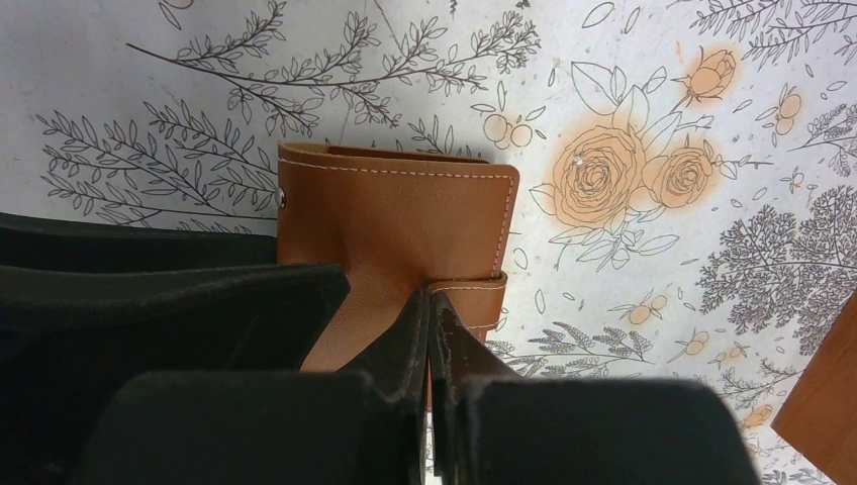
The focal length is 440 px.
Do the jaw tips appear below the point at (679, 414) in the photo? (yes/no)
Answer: No.
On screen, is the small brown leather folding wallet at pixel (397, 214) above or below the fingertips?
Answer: Above.
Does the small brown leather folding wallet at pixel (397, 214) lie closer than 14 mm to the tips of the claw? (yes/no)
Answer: No.
